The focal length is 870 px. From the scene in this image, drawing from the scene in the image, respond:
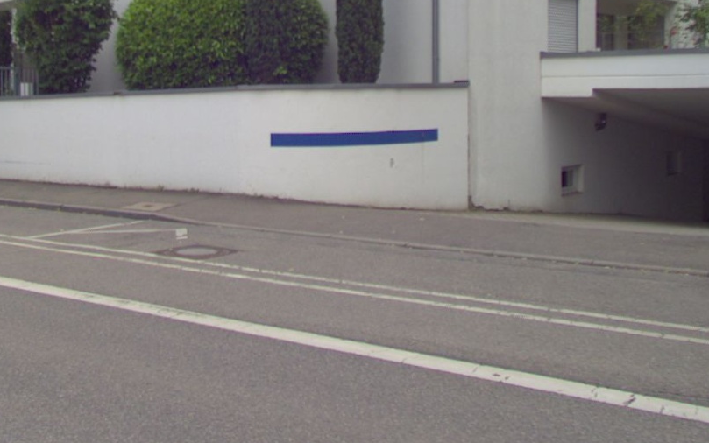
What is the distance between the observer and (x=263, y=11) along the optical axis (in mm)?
14229

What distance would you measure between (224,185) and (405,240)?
13.4 feet

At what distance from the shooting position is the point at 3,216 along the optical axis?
42.3ft

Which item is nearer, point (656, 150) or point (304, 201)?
point (304, 201)

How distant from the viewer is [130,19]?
15.4 m

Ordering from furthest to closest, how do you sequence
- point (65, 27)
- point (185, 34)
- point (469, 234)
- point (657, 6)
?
1. point (657, 6)
2. point (65, 27)
3. point (185, 34)
4. point (469, 234)

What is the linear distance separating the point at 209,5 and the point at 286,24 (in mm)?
1373

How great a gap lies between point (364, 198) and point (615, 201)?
337 inches

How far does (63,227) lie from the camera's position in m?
11.6

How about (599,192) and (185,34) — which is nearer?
(185,34)

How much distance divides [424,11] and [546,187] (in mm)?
4325

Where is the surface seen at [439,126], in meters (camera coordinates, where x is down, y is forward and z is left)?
(-1.51, 14.50, -1.36)

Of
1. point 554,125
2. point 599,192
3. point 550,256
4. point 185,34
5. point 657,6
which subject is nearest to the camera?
point 550,256

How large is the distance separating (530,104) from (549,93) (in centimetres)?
48

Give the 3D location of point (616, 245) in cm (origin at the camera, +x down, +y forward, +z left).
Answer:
(21, 945, -261)

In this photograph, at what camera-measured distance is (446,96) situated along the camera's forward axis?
1462 centimetres

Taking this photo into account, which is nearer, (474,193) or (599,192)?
(474,193)

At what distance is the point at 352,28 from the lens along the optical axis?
14482 mm

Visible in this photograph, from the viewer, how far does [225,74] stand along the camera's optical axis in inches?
582

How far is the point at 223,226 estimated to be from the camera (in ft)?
37.5

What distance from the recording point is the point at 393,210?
1374 cm

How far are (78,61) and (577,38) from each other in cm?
1004

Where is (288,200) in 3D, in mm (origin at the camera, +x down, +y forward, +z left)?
(-291, 13068, 982)
